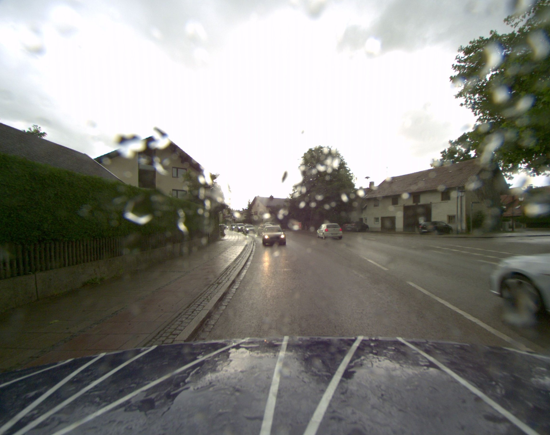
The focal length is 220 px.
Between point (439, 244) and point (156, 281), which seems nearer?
point (156, 281)

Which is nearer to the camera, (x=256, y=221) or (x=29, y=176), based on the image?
(x=29, y=176)

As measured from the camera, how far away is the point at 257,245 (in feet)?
56.8

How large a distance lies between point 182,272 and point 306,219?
37.7 meters

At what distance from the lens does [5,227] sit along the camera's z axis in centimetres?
381

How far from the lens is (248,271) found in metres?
7.90

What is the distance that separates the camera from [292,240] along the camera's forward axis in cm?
2097

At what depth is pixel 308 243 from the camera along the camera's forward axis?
16.8 m

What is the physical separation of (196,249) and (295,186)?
99.7 feet

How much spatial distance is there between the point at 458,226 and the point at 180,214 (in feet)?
79.4

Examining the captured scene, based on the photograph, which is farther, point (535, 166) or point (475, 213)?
point (475, 213)

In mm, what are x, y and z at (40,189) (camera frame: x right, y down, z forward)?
(-4360, -519, 4391)

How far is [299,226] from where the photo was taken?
147ft

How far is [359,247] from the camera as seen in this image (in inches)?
537

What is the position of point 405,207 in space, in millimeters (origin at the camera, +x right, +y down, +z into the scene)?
(17883, -1379, 28982)

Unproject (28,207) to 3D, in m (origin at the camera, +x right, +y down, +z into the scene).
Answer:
(-4.34, -0.16, 4.17)

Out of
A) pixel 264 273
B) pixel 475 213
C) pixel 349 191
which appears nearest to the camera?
pixel 264 273

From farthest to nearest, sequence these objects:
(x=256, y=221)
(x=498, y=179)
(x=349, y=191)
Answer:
1. (x=256, y=221)
2. (x=349, y=191)
3. (x=498, y=179)

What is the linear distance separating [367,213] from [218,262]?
102 ft

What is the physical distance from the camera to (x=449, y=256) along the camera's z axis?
9.11 metres

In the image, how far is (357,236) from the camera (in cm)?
2231

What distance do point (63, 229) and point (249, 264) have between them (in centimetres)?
582

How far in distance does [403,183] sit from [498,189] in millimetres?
11031
